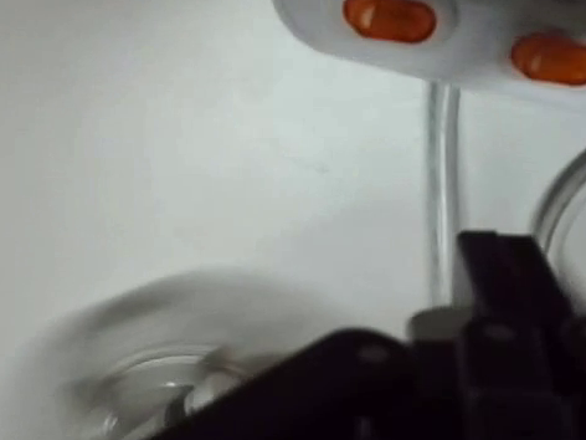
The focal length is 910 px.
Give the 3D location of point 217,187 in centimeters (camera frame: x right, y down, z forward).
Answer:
(-2.4, -1.1, 30.1)

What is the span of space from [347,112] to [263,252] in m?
0.059

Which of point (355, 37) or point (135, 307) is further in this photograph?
point (135, 307)

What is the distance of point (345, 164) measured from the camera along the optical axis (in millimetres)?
292

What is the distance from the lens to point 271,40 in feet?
0.901

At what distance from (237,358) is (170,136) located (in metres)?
0.089

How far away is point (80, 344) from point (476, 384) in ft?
0.818

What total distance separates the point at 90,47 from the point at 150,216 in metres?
0.060

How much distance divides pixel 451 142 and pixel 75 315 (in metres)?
0.148

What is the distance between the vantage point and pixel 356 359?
11.8 cm

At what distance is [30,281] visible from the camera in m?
0.326

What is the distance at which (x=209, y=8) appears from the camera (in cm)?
27.2

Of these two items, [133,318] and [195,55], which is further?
[133,318]

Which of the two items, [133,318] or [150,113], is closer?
[150,113]

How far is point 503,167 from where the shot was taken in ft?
0.937

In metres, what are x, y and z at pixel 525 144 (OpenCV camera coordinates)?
(0.073, -0.024, 0.281)

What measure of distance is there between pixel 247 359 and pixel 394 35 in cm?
15.5

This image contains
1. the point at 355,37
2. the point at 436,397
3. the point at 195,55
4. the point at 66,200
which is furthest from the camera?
the point at 66,200

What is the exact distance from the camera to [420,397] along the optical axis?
0.123 metres

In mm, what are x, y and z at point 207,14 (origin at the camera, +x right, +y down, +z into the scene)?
(-25, -62, 273)

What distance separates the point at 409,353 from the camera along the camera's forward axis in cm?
12.2

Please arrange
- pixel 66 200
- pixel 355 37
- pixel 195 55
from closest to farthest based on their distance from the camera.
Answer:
pixel 355 37 → pixel 195 55 → pixel 66 200

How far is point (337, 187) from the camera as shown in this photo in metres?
0.296
